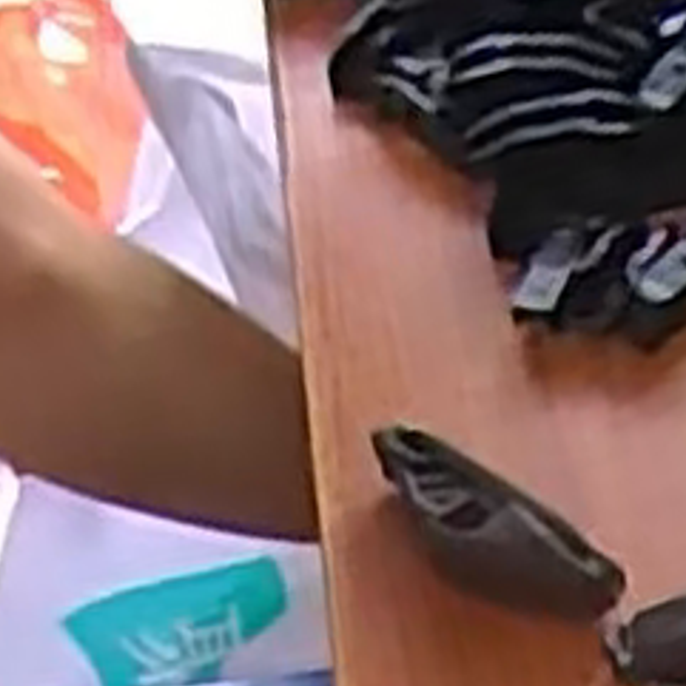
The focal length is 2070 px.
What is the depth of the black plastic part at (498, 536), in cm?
49.9
